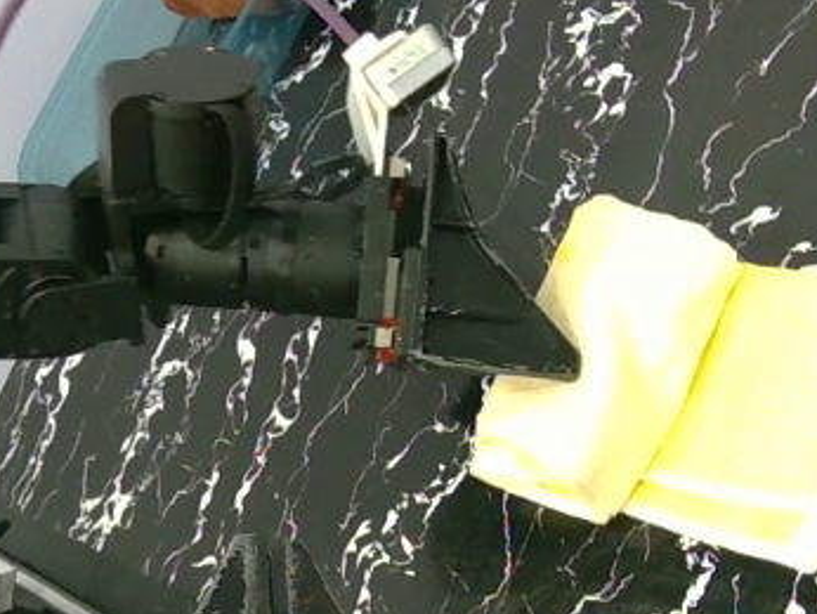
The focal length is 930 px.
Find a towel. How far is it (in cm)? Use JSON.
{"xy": [740, 397], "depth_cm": 41.5}
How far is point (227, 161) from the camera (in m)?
0.395
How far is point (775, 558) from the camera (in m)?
0.383
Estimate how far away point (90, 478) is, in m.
0.736
